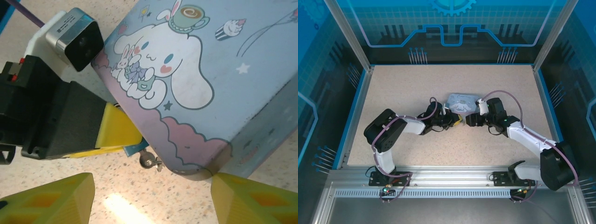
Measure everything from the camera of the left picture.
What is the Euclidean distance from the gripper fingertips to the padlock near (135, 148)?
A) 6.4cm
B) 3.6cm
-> A) 6.4cm
